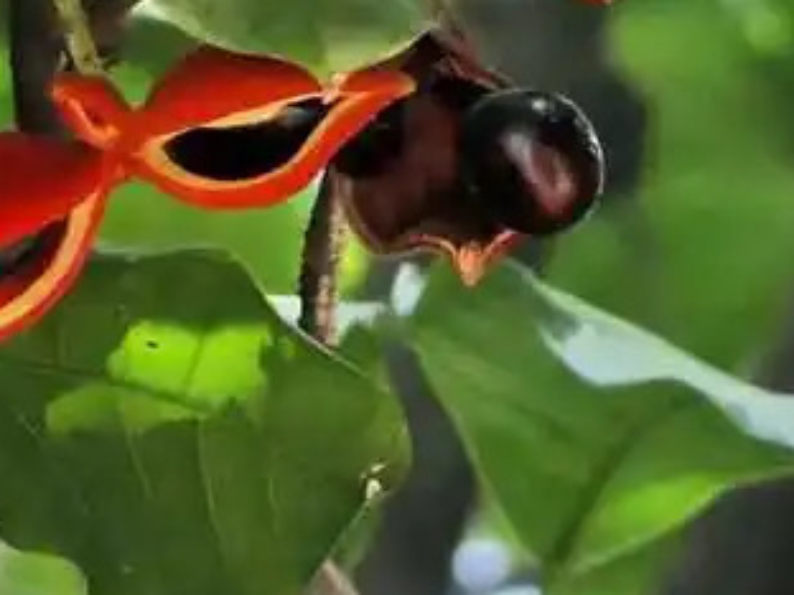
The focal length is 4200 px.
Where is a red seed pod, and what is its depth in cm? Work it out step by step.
Position in the image: (230, 125)
Edge pixels: (77, 133), (413, 87)
Apparent size = √((413 − 77)² + (133 − 87)²) = 339 px
True size ≈ 4.0 cm
Depth = focal length × true size / apparent size = 4200 × 4.0 / 339 = 49.6 cm
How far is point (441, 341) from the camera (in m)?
0.736
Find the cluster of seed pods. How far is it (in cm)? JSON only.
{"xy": [227, 158], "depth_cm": 50.2}
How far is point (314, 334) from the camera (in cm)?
61.6
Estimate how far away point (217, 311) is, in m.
0.630
